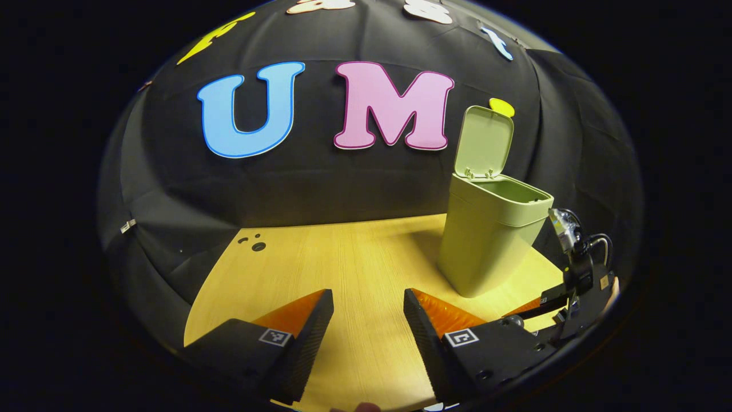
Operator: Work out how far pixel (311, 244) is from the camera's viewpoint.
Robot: Roughly 55.4 centimetres from the viewpoint.
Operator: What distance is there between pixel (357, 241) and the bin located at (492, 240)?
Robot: Looks like 39.8 centimetres.
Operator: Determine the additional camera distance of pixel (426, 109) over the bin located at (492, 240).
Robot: My estimate is 12.3 centimetres.
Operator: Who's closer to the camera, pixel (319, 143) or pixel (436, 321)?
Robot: Going with pixel (436, 321).
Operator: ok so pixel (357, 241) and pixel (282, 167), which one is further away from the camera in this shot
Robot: I think pixel (357, 241).
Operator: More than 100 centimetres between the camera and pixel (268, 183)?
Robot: No.
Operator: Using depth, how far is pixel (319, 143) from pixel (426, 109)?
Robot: About 29.8 centimetres, straight-line.
